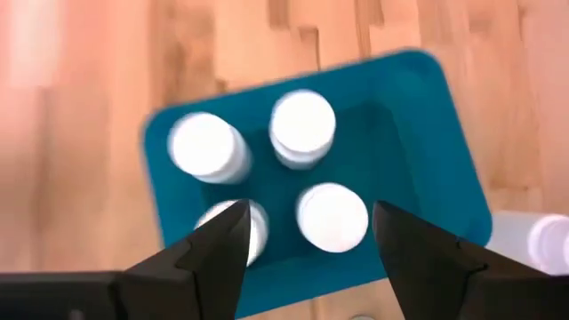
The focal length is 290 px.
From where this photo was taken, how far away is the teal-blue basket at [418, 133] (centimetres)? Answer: 21.5 cm.
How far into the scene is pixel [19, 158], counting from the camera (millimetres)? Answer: 231 mm.
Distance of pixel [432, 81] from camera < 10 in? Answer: Yes.
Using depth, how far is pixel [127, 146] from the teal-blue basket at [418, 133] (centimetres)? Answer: 23.0 cm.
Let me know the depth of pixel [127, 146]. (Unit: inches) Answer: 9.2 in.
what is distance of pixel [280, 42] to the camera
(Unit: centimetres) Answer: 24.5 cm.
